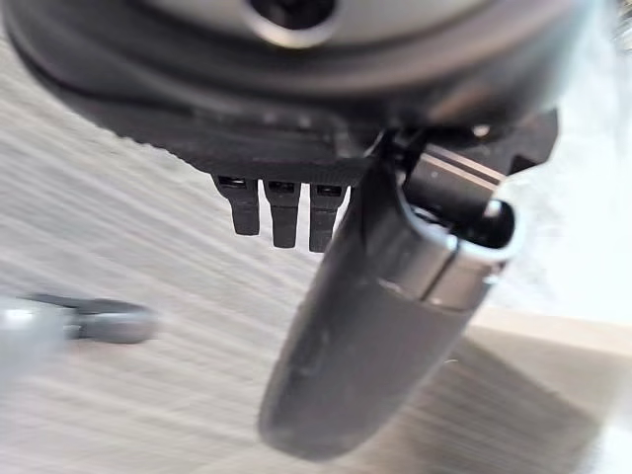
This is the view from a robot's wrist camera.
With point (353, 23) set to zero depth, point (18, 151) sits at 412 mm.
The distance between the lens and point (266, 267) is 592 mm.
From the camera's viewpoint, the farther of point (201, 264) and point (215, 158) is point (201, 264).
Seen from the camera, point (87, 423) lies at a depth of 479 mm.
The estimated depth of point (227, 296) from the camera is 563 mm.
The estimated distance from point (87, 423) to point (266, 267) is 376 mm.
